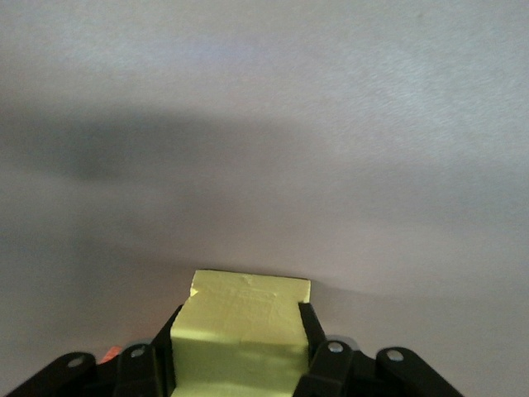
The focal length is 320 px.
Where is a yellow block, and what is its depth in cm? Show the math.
Location: (240, 338)
Endpoints: (171, 333), (304, 333)
Size in pixels = 304 - 171 = 133 px
Real size ≈ 5.1 cm
Distance from the camera = focal length · real size / size in pixels = 320 · 5.1 / 133 = 12.3 cm
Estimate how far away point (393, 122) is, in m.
0.15
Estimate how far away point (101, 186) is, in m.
0.17
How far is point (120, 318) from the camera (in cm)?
18.9
